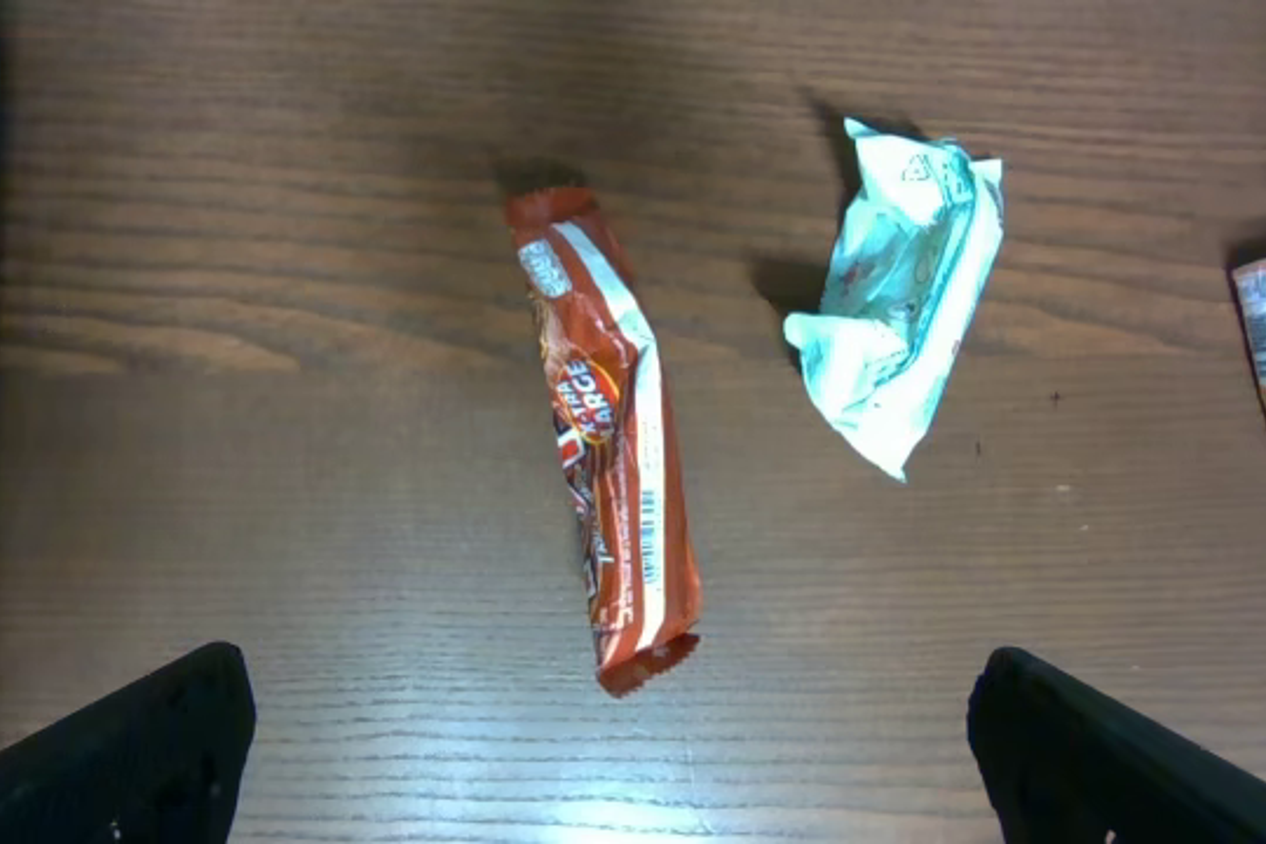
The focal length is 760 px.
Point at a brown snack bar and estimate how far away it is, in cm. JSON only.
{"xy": [603, 366], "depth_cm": 25.6}
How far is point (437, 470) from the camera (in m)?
0.276
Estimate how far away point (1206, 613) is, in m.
0.302
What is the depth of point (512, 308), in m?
0.280
